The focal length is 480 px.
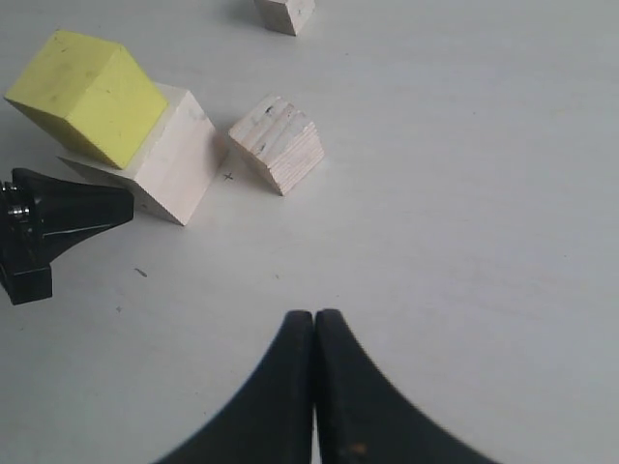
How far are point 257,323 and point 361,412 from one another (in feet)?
0.927

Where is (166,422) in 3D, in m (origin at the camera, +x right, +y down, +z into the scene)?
(-0.098, 0.145, 0.333)

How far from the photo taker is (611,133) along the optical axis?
0.349 metres

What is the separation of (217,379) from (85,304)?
13.4cm

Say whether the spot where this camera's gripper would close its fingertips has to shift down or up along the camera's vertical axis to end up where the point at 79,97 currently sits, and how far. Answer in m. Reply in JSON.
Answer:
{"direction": "up", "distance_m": 0.103}

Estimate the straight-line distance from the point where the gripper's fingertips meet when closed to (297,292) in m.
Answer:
0.233

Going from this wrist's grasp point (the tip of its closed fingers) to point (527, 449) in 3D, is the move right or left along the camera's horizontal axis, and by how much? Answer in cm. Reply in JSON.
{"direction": "right", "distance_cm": 12.5}

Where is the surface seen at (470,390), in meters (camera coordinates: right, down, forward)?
(0.101, 0.109, 0.298)

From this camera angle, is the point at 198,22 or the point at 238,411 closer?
the point at 238,411

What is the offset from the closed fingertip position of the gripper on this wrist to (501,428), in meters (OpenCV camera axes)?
(0.113, 0.094, 0.165)

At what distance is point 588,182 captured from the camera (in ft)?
1.107

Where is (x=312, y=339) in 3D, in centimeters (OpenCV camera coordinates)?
(0.1, 2.6, 10.0)

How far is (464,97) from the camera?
0.392 m

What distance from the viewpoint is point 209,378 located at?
339mm

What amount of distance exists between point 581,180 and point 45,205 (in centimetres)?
35.9

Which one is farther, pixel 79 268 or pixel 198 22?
pixel 198 22

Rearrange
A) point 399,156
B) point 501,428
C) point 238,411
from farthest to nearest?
point 399,156 > point 501,428 > point 238,411

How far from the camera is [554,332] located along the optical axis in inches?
11.86

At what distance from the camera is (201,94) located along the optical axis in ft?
1.513

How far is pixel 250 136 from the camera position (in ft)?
1.180

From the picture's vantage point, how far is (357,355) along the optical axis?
0.093 meters

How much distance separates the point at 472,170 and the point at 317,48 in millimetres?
192

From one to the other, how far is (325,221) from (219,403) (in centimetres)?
15.1

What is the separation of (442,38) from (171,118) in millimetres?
247

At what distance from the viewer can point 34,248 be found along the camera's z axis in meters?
0.295

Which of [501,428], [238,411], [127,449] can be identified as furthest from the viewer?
[127,449]

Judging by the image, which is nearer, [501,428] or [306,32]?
[501,428]
